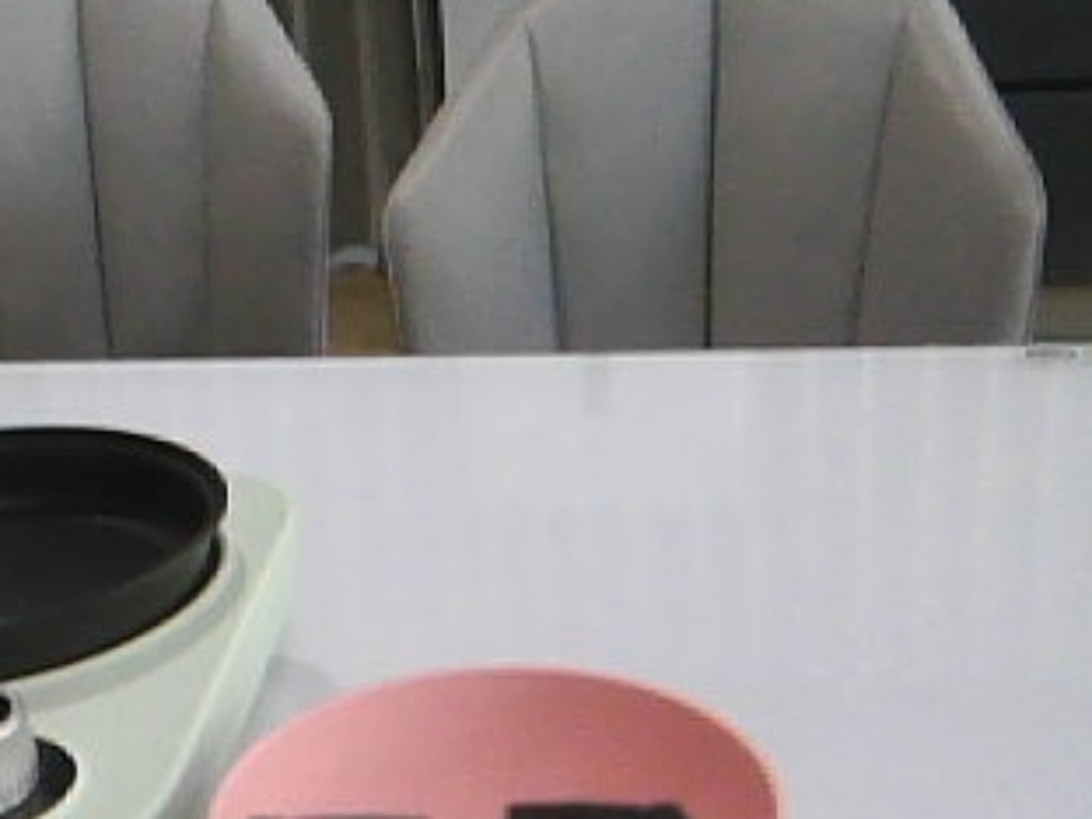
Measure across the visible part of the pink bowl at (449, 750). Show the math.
Physical span: about 13.1 cm
Edges: (215, 798), (775, 798)
Span in pixels = 775 - 215 = 560 px
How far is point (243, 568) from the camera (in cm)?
52.9
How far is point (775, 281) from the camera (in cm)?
133.4
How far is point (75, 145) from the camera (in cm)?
181.4
